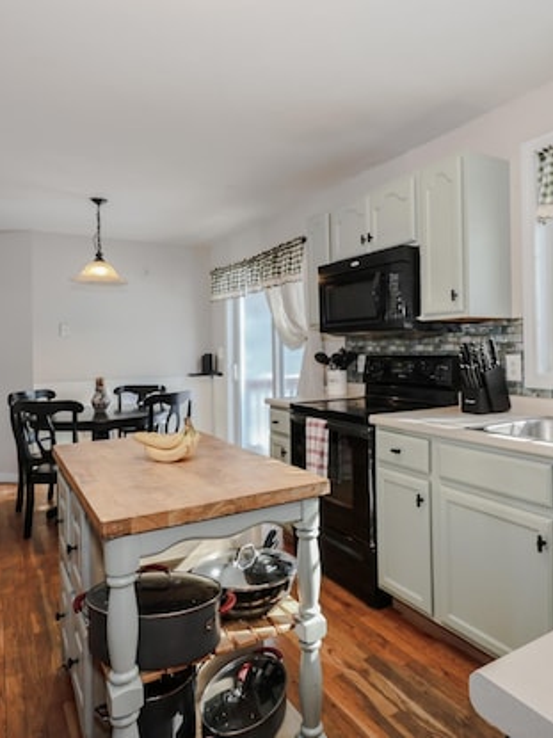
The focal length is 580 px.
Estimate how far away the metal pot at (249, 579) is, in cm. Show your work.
Edges: (190, 571), (296, 562)
Real span ≈ 32.0 cm
Apparent span = √((296 - 190)² + (571 - 562)²) = 106 px
Distance from the camera = focal length × real span / apparent span = 580 × 32.0 / 106 = 175.1 cm
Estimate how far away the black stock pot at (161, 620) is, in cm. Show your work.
Edges: (75, 602), (226, 602)
Real span ≈ 34.8 cm
Apparent span = 226 - 75 = 151 px
Distance from the camera = focal length × real span / apparent span = 580 × 34.8 / 151 = 133.7 cm
